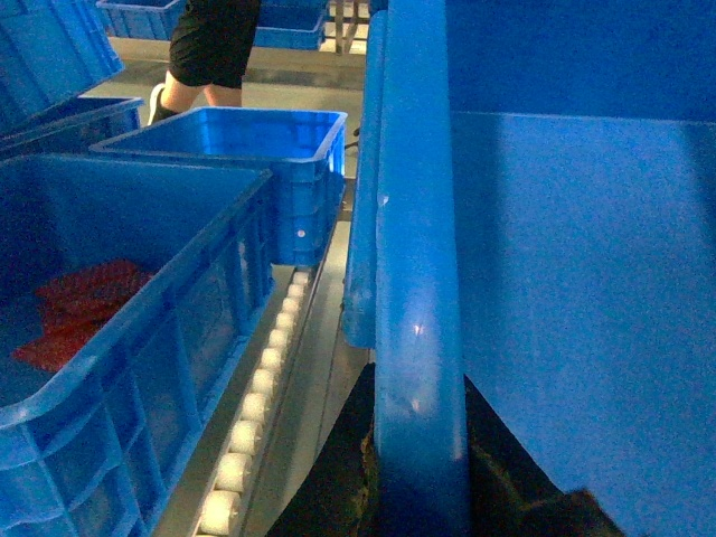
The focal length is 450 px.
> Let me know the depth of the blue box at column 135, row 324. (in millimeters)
270
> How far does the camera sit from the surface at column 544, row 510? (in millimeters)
64
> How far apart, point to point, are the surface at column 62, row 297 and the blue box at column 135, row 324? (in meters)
0.318
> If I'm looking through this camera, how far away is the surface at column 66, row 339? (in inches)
18.3
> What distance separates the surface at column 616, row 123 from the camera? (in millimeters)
317
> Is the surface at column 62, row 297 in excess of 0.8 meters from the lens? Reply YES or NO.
NO
